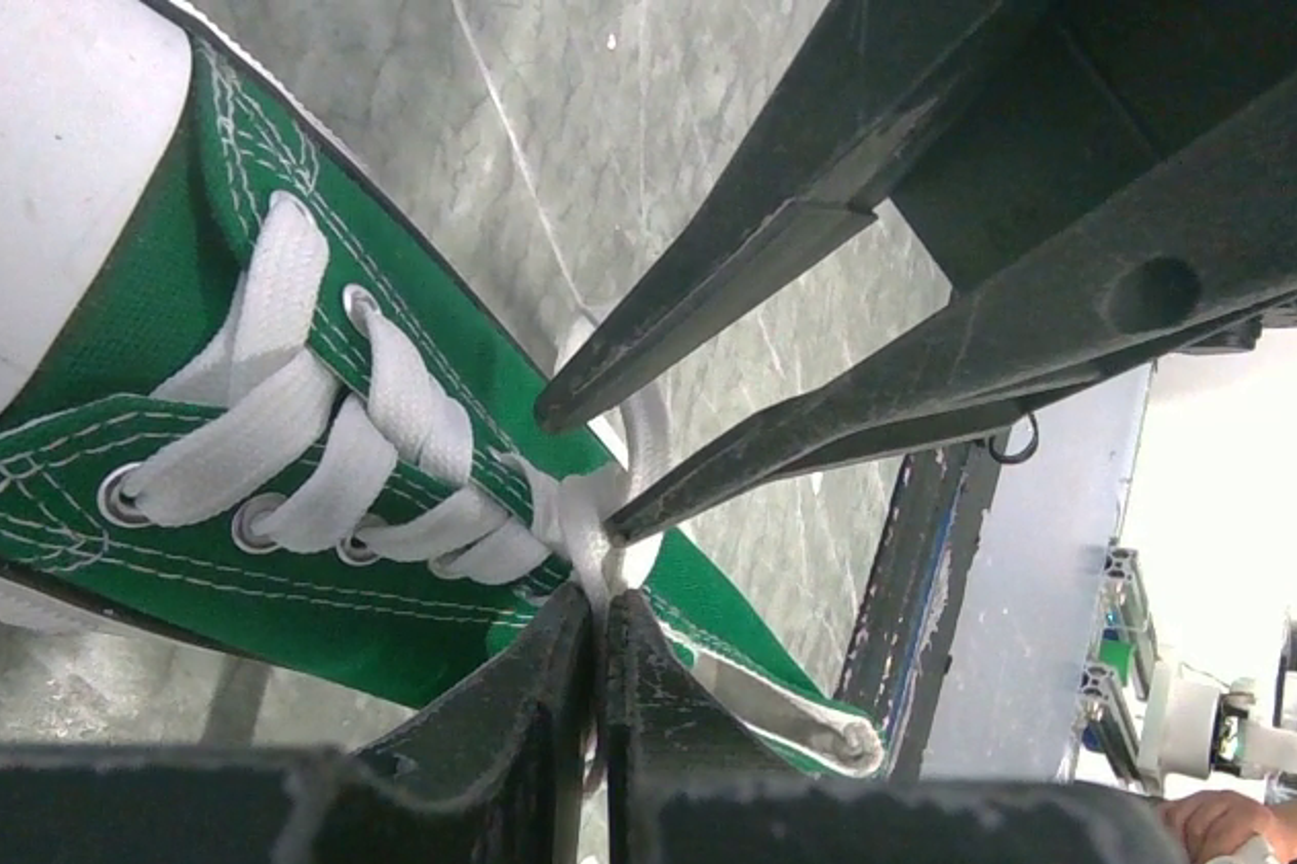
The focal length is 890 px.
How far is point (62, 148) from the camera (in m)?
0.104
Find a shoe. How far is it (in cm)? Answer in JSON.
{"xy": [152, 390], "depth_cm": 11.6}
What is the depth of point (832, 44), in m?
0.106
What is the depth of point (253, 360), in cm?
12.1
